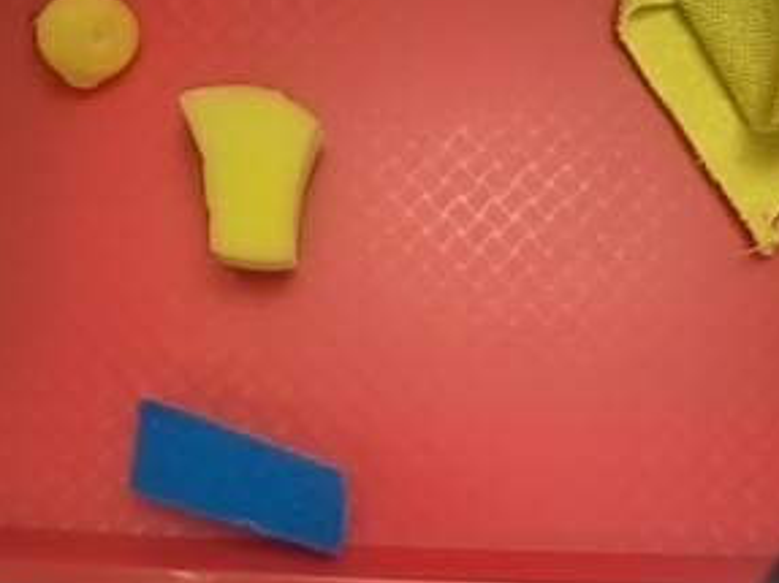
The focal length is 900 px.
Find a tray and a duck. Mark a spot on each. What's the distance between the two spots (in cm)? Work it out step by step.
Tray: at (468, 546), depth: about 29.3 cm
Duck: at (90, 31), depth: about 29.8 cm
Offset across the image: about 21.3 cm
Depth offset = 29.8 - 29.3 = 0.5 cm
Distance = sqrt(offset across the image^2 + depth offset^2) = sqrt(21.3^2 + 0.5^2) = 21.3 cm
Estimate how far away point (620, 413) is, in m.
0.299
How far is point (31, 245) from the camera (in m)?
0.302
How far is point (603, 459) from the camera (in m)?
0.298
